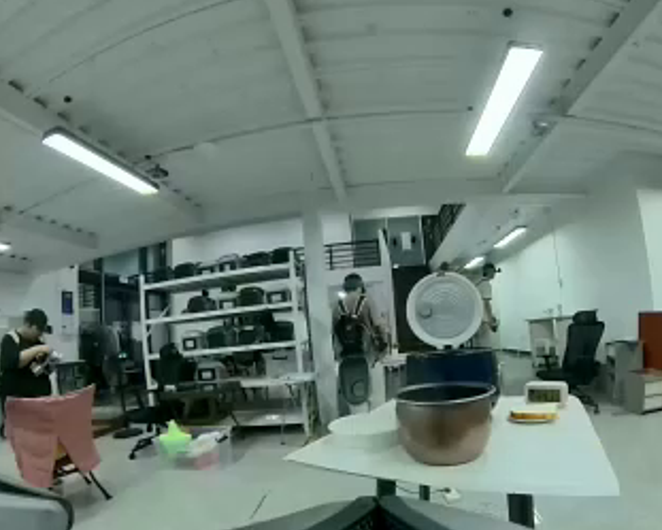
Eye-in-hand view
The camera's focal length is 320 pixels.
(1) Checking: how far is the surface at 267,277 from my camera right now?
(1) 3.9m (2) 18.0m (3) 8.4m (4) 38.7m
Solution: 1
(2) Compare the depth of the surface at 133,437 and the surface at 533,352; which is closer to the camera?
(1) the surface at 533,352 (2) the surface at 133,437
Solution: 2
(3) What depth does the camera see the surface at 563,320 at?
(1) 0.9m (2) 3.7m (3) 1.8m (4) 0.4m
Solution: 2
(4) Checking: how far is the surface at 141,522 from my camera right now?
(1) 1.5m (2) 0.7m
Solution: 1
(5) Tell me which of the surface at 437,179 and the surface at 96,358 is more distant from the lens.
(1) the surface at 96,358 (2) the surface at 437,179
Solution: 1
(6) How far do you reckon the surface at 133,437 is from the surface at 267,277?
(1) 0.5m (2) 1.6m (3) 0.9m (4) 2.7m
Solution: 4
